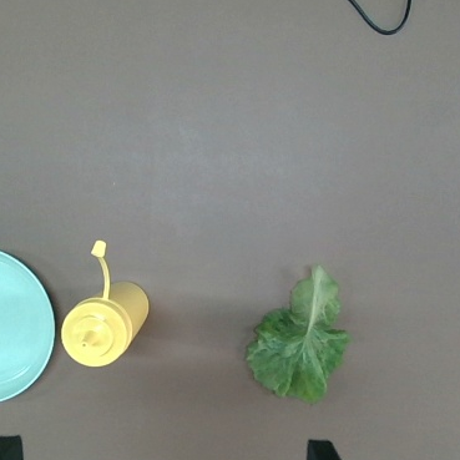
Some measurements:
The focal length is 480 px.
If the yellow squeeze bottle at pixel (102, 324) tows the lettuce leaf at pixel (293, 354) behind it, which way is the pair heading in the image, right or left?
left
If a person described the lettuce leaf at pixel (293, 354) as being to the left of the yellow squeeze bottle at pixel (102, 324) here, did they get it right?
no
